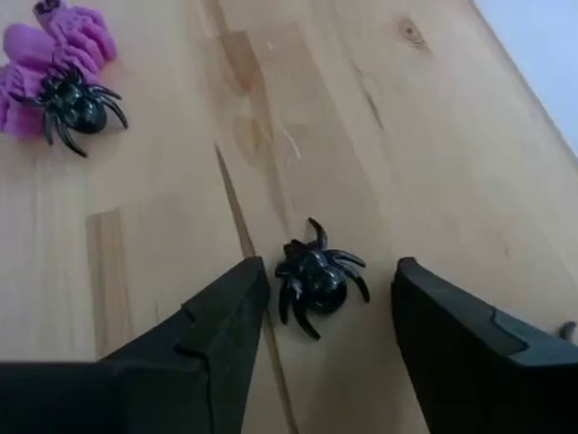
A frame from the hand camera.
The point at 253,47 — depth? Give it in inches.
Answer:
approximately 5.8 inches
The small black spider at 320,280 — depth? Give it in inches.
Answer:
approximately 4.2 inches
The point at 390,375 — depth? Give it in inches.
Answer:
approximately 3.9 inches
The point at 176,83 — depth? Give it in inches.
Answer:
approximately 5.6 inches
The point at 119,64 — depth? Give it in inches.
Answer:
approximately 5.7 inches
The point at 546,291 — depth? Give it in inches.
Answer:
approximately 4.2 inches
